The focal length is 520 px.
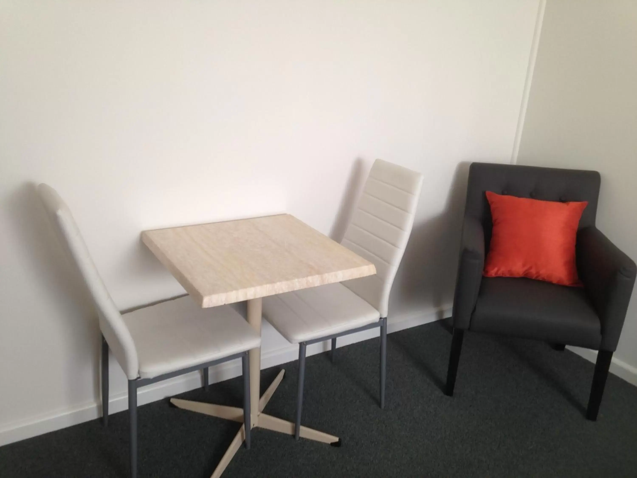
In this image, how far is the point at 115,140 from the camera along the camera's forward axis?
1.76m

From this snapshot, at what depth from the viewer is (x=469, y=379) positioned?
239 centimetres

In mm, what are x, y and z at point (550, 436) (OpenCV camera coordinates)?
(922, 783, 2066)

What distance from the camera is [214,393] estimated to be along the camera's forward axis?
2.21 m

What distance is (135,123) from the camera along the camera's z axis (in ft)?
5.82

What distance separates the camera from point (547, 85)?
104 inches

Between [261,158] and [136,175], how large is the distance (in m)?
0.48

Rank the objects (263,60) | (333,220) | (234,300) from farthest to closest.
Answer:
(333,220), (263,60), (234,300)

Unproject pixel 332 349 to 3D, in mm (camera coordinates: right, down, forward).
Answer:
(65, 519, 2449)

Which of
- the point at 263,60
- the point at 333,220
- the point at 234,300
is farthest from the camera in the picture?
the point at 333,220

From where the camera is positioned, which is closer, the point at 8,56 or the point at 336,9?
the point at 8,56

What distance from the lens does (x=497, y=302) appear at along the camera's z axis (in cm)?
214

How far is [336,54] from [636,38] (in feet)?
4.30

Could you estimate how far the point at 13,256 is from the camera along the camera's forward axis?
5.69 feet

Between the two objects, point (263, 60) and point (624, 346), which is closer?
point (263, 60)

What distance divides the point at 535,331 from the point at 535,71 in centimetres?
139

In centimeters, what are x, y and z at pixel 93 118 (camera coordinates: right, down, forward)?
(-74, -40, 170)

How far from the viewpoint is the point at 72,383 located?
1972 millimetres

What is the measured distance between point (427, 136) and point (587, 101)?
776mm

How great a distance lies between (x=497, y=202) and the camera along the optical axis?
8.02ft

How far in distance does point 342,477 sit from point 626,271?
1.30 m

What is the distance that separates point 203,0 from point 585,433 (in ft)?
7.16

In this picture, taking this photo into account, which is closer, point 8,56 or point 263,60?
point 8,56
